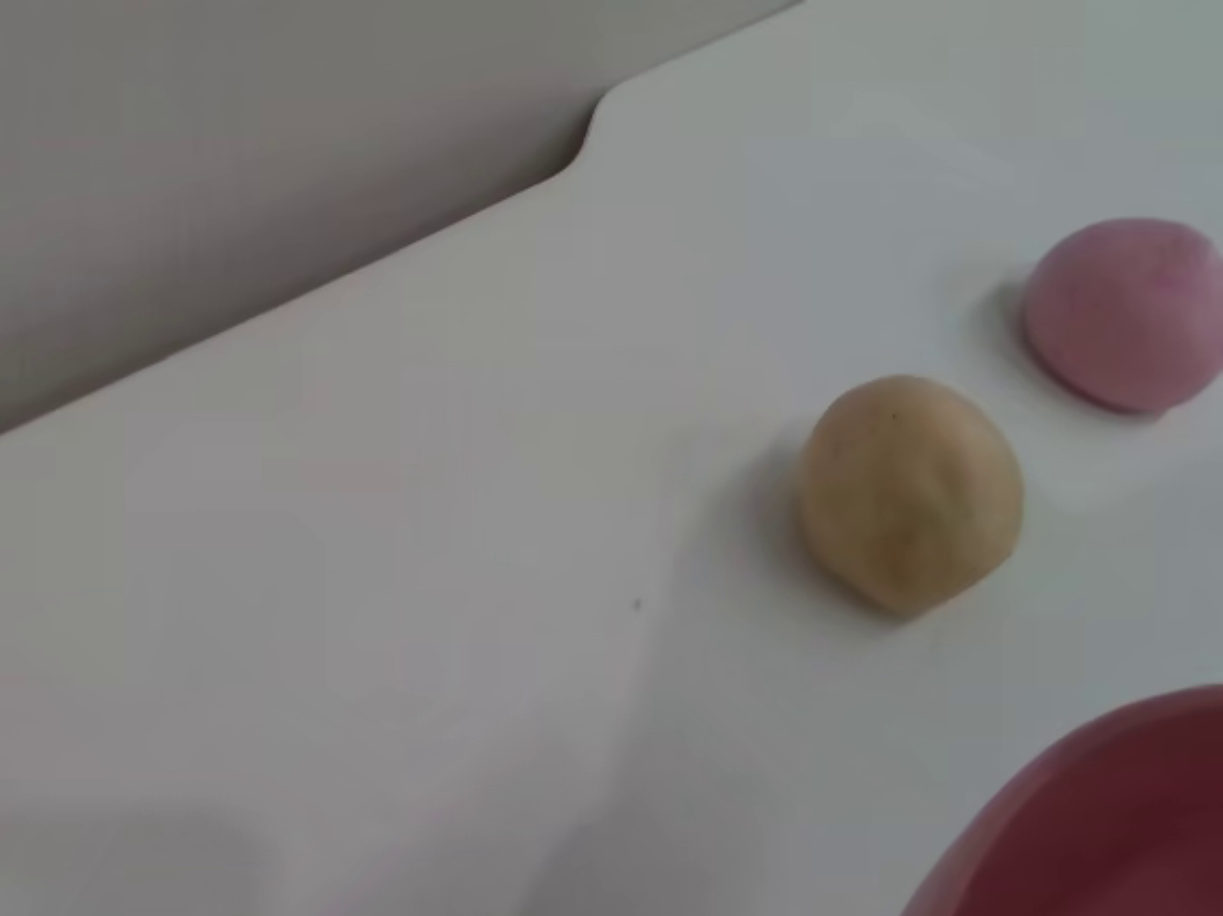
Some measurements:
further back: the tan bread or the small pink dome near column 1125, row 294: small pink dome
dist the small pink dome near column 1125, row 294 to the tan bread near column 910, row 481 (cm): 12.3
the tan bread breadth (cm): 6.1
